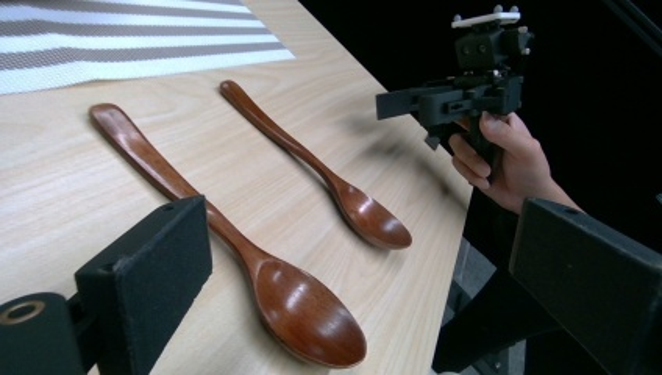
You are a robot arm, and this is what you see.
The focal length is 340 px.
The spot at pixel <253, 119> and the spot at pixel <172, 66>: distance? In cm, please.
roughly 6.6 centimeters
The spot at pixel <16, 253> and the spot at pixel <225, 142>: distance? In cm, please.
roughly 12.2 centimeters
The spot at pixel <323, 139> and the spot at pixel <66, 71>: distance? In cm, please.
roughly 18.2 centimeters
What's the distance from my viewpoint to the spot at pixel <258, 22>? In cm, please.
roughly 36.4 centimeters
